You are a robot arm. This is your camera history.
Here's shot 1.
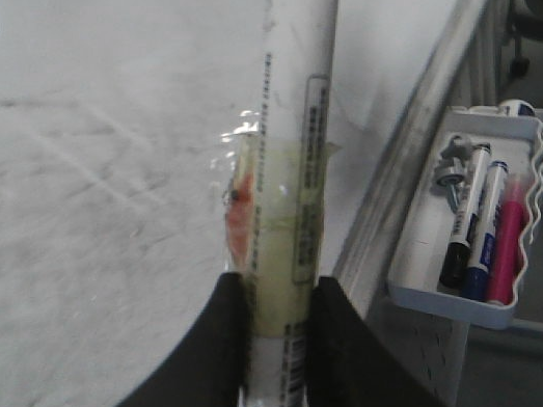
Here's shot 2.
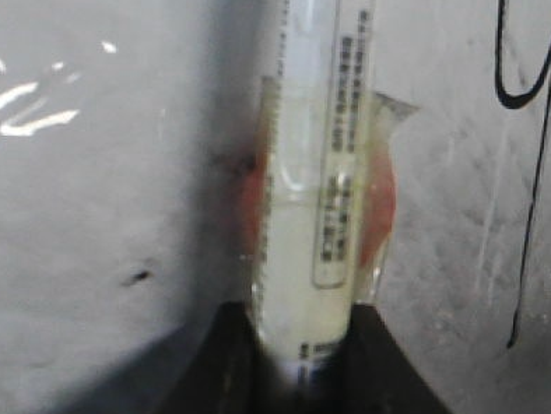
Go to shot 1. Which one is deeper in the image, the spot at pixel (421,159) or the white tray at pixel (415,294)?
The white tray at pixel (415,294).
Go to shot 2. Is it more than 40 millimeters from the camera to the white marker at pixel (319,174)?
Yes.
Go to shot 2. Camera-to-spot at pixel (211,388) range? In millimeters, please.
~87 millimeters.
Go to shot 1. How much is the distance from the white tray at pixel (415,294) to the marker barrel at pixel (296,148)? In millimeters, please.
~311 millimeters.
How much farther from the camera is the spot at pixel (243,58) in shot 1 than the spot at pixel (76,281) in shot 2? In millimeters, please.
114 millimeters.
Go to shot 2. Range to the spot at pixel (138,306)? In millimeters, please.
~118 millimeters.
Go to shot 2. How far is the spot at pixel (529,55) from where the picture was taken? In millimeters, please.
~168 millimeters.
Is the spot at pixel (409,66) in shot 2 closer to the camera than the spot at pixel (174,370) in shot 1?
No.
